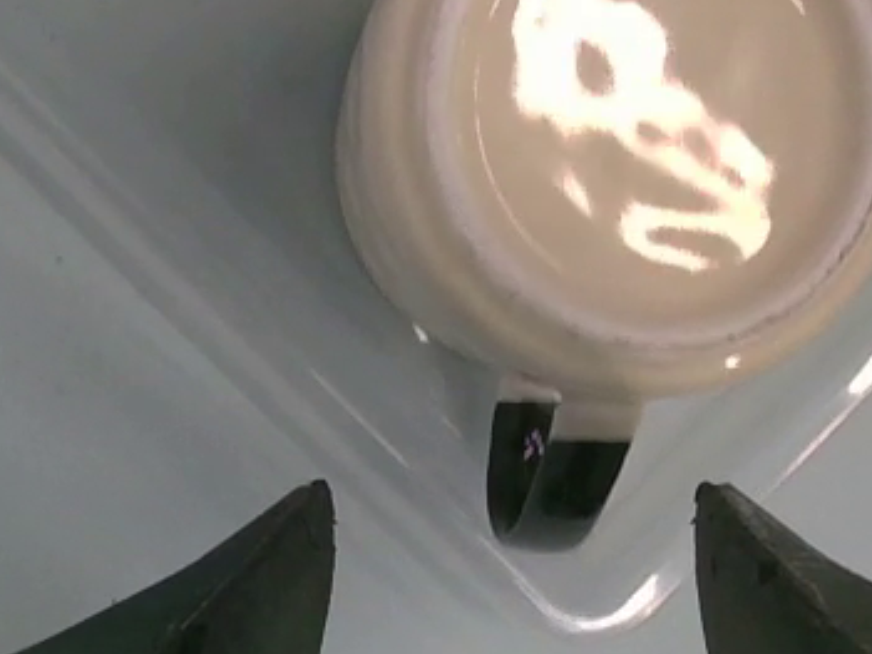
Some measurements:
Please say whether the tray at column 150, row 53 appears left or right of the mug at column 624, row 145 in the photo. left
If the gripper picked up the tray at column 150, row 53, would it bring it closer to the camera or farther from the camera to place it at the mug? closer
